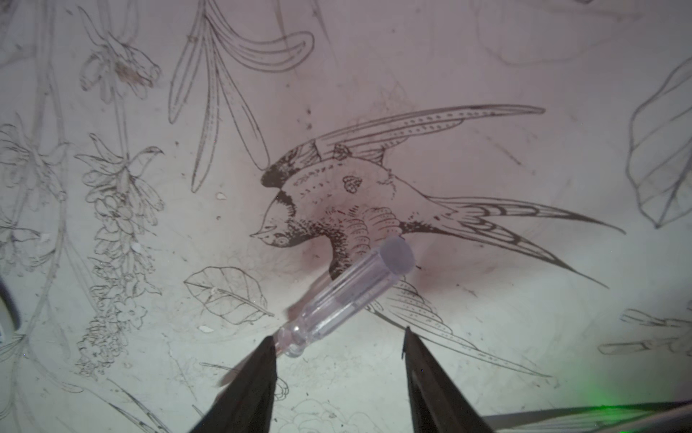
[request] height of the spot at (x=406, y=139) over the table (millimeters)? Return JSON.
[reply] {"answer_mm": 0}
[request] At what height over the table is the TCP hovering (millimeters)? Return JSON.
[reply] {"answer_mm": 27}
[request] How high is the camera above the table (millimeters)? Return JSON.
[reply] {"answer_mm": 101}
